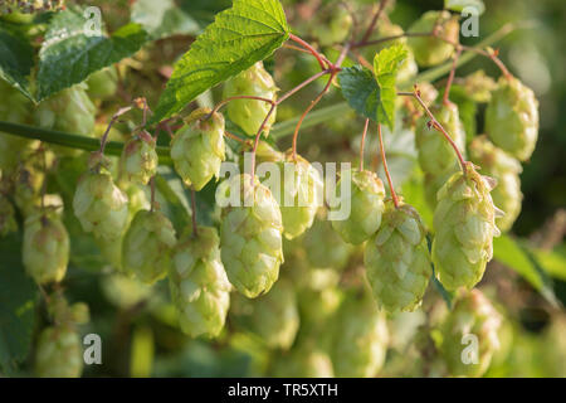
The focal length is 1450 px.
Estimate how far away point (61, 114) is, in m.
0.42
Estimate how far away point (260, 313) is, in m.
0.54
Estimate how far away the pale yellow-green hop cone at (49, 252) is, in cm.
42.3
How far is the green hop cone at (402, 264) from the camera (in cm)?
38.1
